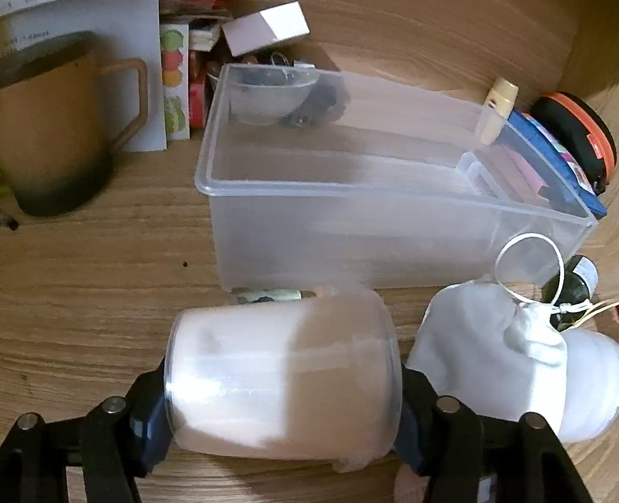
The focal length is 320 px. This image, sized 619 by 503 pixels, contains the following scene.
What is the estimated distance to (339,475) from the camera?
0.371 ft

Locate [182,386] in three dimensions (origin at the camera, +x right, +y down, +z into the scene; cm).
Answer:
(-3.6, 3.9, 8.1)

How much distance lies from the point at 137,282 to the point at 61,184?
9.1 centimetres

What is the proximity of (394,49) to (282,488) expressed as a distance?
417 millimetres

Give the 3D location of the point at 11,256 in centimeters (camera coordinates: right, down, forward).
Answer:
(-19.8, 0.2, 14.5)

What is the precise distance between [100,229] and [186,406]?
15.2 centimetres

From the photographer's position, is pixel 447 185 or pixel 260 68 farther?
pixel 447 185

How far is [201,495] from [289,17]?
0.33 metres

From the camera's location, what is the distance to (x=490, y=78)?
353mm

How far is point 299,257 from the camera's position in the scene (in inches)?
5.95

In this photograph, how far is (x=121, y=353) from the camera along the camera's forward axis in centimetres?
13.0

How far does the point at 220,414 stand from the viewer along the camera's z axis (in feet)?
0.26

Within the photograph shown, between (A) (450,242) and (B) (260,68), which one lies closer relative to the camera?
(A) (450,242)

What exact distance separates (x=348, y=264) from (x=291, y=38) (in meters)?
0.21

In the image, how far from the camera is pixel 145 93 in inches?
7.31

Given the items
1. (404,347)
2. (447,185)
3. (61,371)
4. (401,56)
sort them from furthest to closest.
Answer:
(401,56) > (447,185) > (404,347) > (61,371)

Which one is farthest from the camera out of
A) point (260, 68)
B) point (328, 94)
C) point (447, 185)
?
point (447, 185)

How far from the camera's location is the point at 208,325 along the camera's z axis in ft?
0.31

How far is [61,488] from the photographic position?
0.151ft

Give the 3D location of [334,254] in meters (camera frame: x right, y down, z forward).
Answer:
(0.012, 0.002, 0.152)

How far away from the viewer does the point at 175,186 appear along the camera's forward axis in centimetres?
21.6

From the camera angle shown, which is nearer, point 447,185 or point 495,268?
point 495,268

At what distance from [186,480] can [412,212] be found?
5.88 inches
